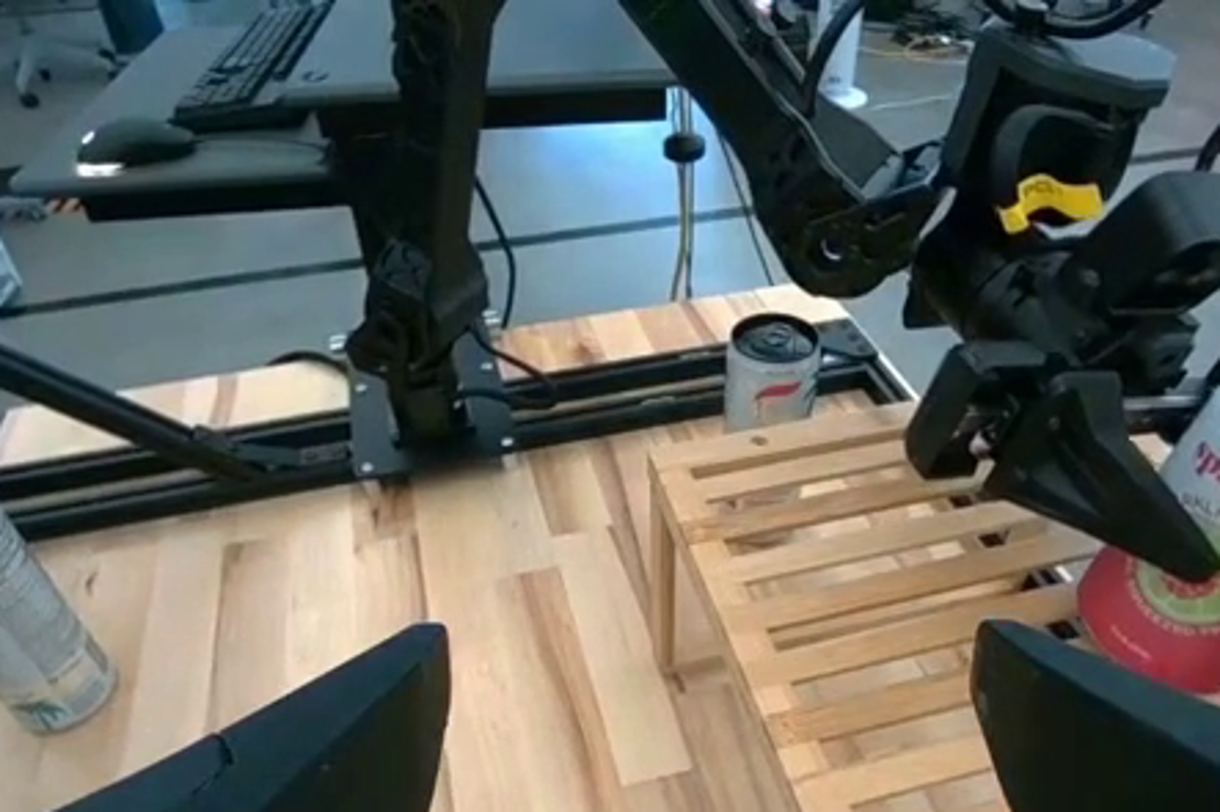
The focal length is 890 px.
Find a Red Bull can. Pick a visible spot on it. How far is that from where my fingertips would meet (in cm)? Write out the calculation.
Where the fingertips would meet: at (721, 654), depth ≈ 10.9 cm
Red Bull can: at (775, 345), depth ≈ 54.3 cm
Ahead = object depth − fingertip depth = 54.3 − 10.9 = 43.4 cm
Right of the fingertips ≈ 7.5 cm
Down from the fingertips ≈ -11.5 cm
Total distance = √(ahead² + right² + down²) = √(43.4² + 7.5² + (-11.5)²) = 45.5 cm
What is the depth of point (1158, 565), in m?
0.30
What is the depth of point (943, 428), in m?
0.32
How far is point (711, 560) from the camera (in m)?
0.39
